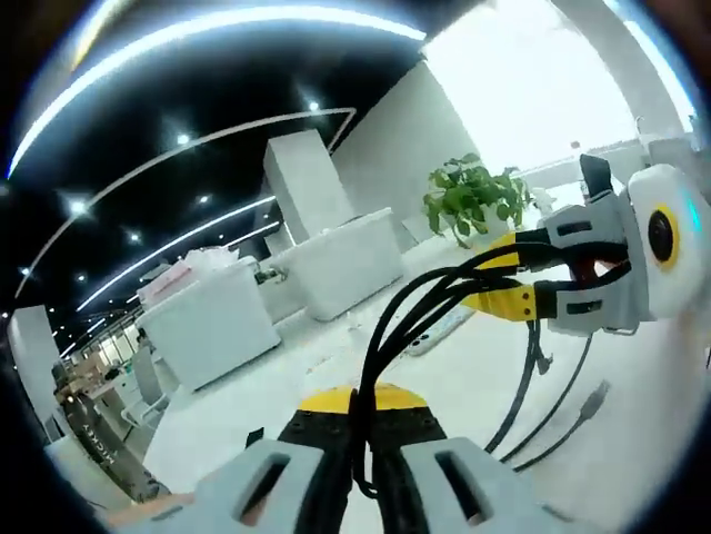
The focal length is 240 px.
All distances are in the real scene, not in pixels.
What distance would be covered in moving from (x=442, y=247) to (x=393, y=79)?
9.441 feet

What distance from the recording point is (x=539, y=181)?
5.350ft

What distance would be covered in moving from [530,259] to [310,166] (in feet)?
10.418

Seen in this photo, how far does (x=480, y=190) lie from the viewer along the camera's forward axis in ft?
2.271

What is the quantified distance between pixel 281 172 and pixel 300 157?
357 millimetres

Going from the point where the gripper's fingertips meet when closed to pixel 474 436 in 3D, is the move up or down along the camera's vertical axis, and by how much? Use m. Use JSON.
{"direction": "down", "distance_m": 0.102}

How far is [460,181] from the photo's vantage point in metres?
0.785

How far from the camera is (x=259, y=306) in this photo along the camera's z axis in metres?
0.612

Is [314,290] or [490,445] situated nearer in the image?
[490,445]

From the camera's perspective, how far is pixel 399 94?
241.6cm

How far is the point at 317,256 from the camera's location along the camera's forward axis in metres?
0.648

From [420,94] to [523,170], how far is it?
5.007ft

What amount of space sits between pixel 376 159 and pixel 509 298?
3.687 metres

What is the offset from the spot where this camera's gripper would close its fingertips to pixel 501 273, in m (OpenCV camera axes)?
(0.086, -0.049, 0.001)

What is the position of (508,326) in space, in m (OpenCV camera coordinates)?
(0.211, 0.081, 0.289)

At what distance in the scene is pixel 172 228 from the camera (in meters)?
3.582

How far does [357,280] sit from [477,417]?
1.878ft

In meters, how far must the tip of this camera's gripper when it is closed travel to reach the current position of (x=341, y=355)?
0.341

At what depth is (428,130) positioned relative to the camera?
2.402 meters

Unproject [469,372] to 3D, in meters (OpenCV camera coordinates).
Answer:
(0.129, 0.124, 0.248)

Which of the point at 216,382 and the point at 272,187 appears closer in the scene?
the point at 216,382

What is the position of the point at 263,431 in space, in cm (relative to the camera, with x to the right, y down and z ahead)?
(-15.5, 24.7, 27.6)

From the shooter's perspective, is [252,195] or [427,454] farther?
[252,195]

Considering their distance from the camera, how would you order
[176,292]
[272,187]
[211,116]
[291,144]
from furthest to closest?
[272,187] → [291,144] → [211,116] → [176,292]

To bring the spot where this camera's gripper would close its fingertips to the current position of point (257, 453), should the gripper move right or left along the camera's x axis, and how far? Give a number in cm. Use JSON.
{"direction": "left", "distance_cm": 2.7}

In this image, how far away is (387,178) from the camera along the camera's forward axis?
11.032ft

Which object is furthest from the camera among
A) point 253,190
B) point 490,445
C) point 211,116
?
point 253,190
